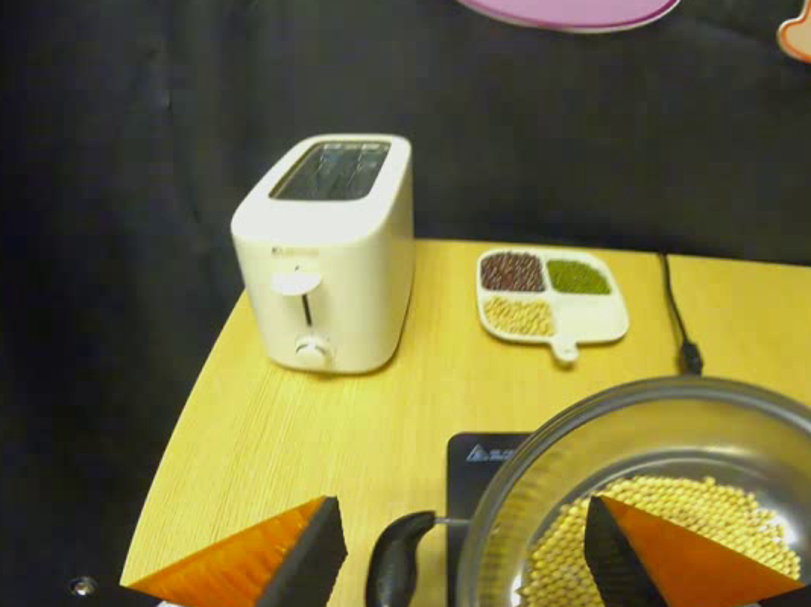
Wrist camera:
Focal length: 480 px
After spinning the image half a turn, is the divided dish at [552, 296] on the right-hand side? no
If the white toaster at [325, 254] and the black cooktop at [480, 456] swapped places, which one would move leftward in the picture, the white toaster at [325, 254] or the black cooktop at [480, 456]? the black cooktop
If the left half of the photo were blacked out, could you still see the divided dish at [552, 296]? yes
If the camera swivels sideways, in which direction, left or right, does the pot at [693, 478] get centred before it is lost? right
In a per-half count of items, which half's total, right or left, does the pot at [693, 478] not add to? left
